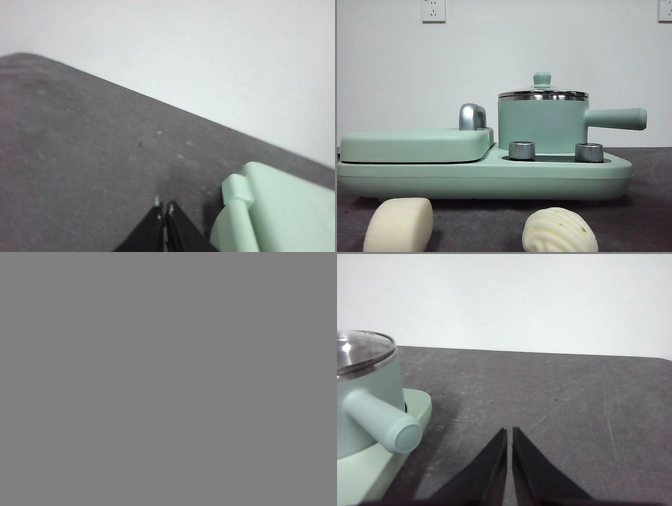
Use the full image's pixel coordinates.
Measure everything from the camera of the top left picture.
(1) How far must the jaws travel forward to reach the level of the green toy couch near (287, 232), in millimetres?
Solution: 88 mm or so.
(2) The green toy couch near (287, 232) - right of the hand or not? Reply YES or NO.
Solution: YES
